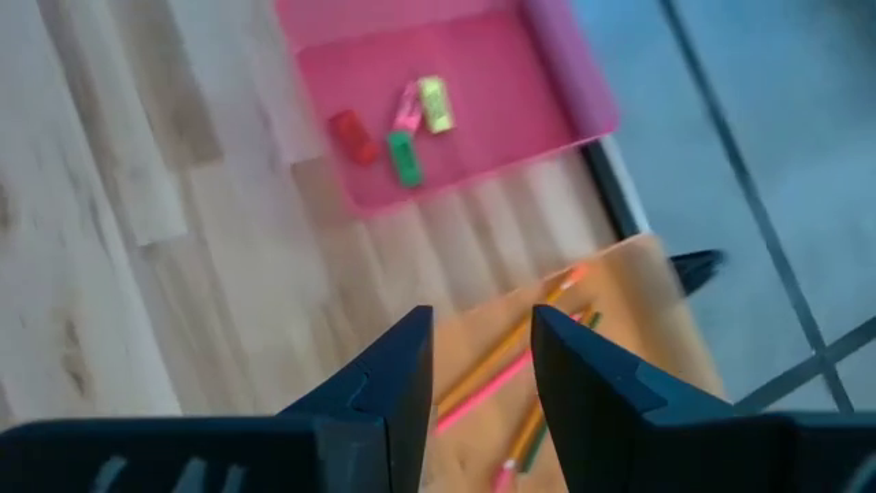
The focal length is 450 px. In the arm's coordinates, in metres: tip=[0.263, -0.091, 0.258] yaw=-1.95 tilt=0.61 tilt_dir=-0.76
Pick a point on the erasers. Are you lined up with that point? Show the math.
Erasers: at (404, 130)
Going straight down, the gripper lands at: (375, 333)
Offset right in the image ≈ 0.018 m
Offset up in the image ≈ 0.178 m
Image right, in the arm's axes = (cos(yaw), sin(yaw)) = (cos(-1.95), sin(-1.95)) = (-0.370, -0.929)
Image up, in the arm's axes = (-sin(yaw), cos(yaw)) = (0.929, -0.370)
Move = offset right × image right + offset up × image up = 0.018 × (-0.370, -0.929) + 0.178 × (0.929, -0.370) = (0.159, -0.083) m
Target = tip + move = (0.263, -0.091) + (0.159, -0.083) = (0.422, -0.174) m
Length of the move = √(0.159² + (-0.083)²) = 0.179 m
Lined up (within 0.02 m)? 0.179 ≥ 0.02, so no
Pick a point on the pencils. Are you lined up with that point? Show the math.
Pencils: at (564, 286)
Going straight down, the gripper lands at: (375, 333)
Offset right in the image ≈ 0.176 m
Offset up in the image ≈ 0.044 m
Image right, in the arm's axes = (cos(yaw), sin(yaw)) = (cos(-1.95), sin(-1.95)) = (-0.370, -0.929)
Image up, in the arm's axes = (-sin(yaw), cos(yaw)) = (0.929, -0.370)
Move = offset right × image right + offset up × image up = 0.176 × (-0.370, -0.929) + 0.044 × (0.929, -0.370) = (-0.024, -0.180) m
Target = tip + move = (0.263, -0.091) + (-0.024, -0.180) = (0.239, -0.271) m
Length of the move = √((-0.024)² + (-0.180)²) = 0.182 m
Lined up (within 0.02 m)? 0.182 ≥ 0.02, so no
